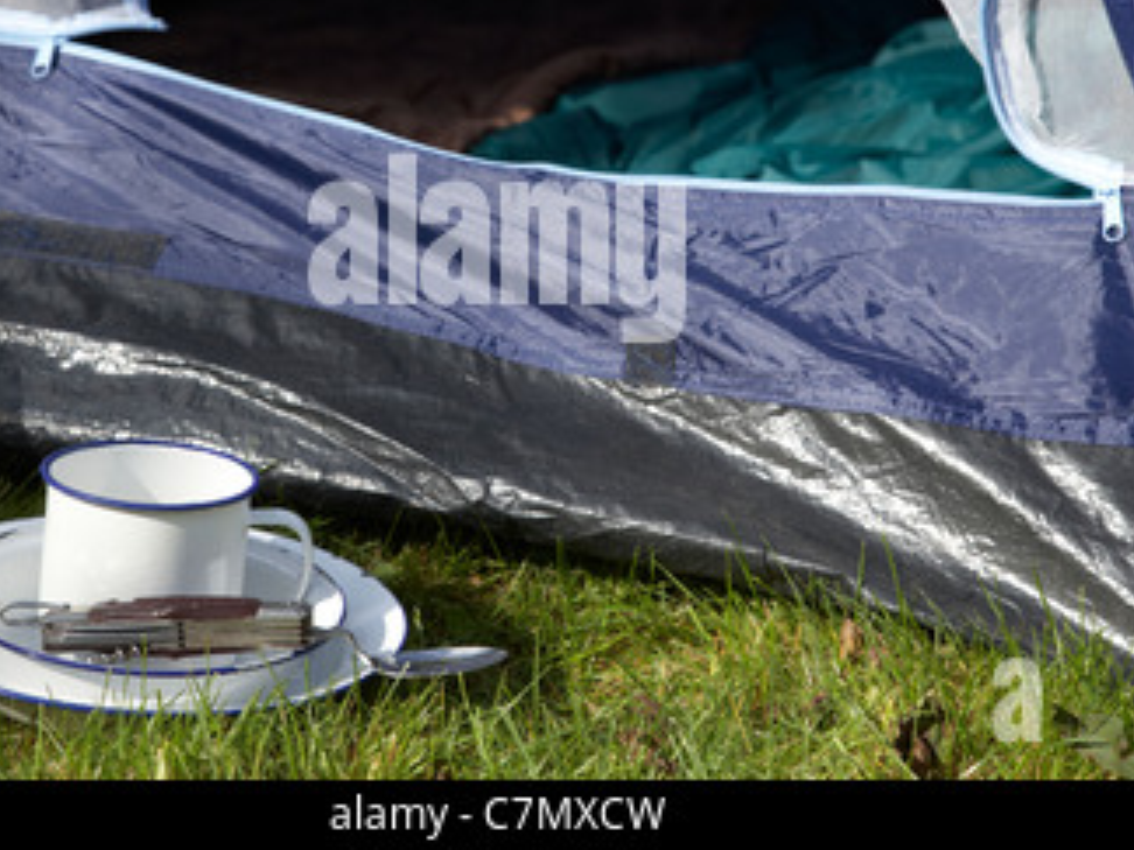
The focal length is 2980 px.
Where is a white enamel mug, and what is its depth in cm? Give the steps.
Pixel: (152, 522)
Edges: (43, 522), (306, 526)
Size in pixels = sqrt((306 - 43)**2 + (526 - 522)**2) = 263 px
Real size ~ 10.8 cm
Depth = focal length * real size / size in pixels = 2980 * 10.8 / 263 = 122.4 cm
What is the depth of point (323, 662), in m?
1.269
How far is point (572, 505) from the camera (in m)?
1.435
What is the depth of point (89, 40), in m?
1.645
